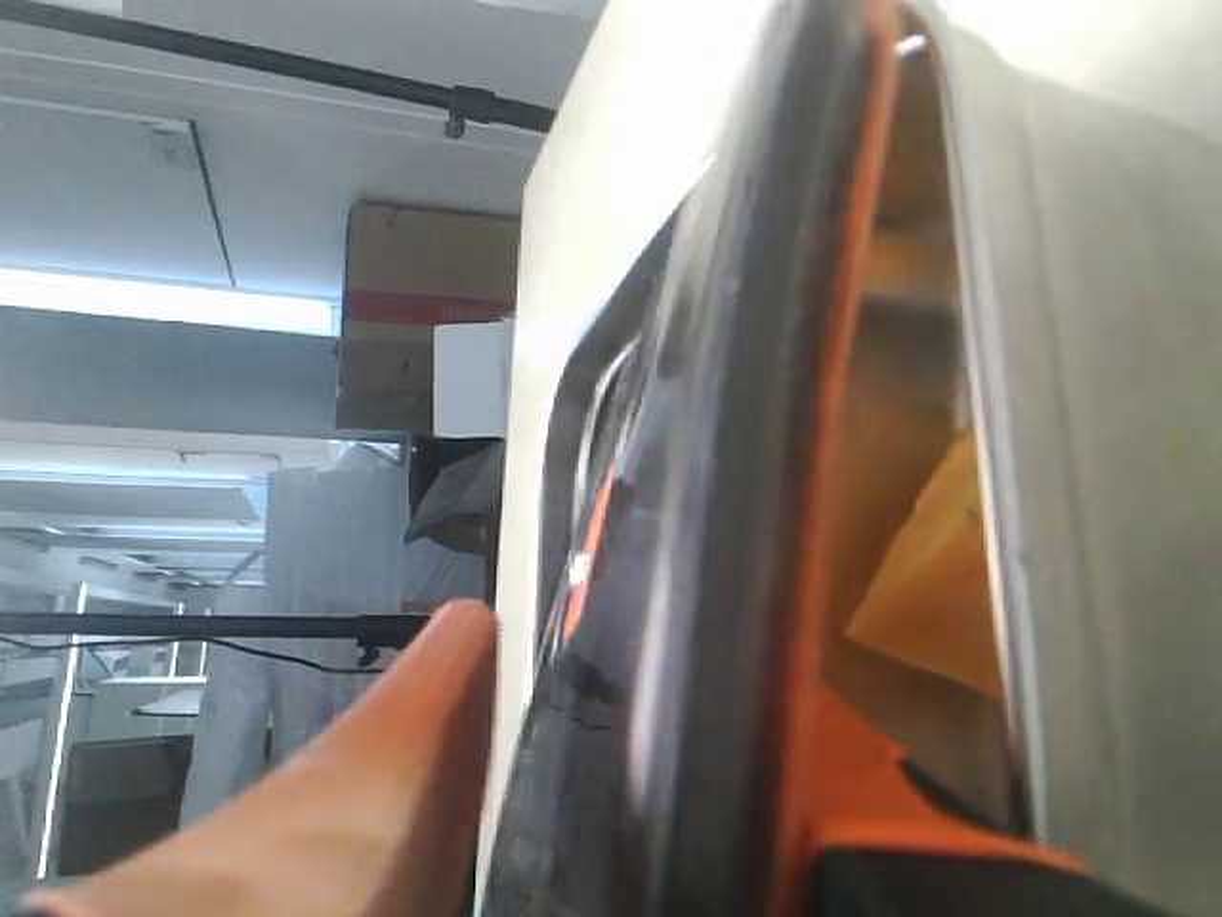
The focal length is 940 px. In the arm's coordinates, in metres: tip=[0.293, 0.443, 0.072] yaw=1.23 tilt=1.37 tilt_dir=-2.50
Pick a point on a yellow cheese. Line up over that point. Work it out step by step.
Yellow cheese: at (936, 574)
Spot straight below the gripper: (1183, 674)
Error right in the image ≈ 0.000 m
Error up in the image ≈ 0.014 m
Image right, in the arm's axes = (cos(yaw), sin(yaw)) = (cos(1.23), sin(1.23)) = (0.334, 0.942)
Image up, in the arm's axes = (-sin(yaw), cos(yaw)) = (-0.942, 0.334)
Move = error right × image right + error up × image up = 0.000 × (0.334, 0.942) + 0.014 × (-0.942, 0.334) = (-0.013, 0.005) m
Goal = tip + move = (0.293, 0.443) + (-0.013, 0.005) = (0.280, 0.448) m
Distance to move = √((-0.013)² + 0.005²) = 0.014 m
Already lined up (within 0.02 m)? 0.014 < 0.02, so yes
